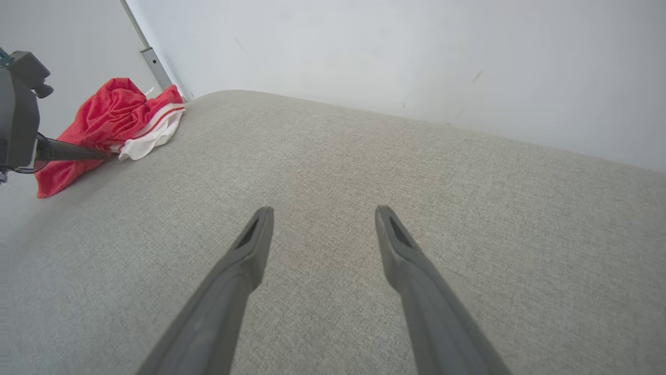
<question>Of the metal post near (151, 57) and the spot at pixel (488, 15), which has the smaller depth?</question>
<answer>the spot at pixel (488, 15)</answer>
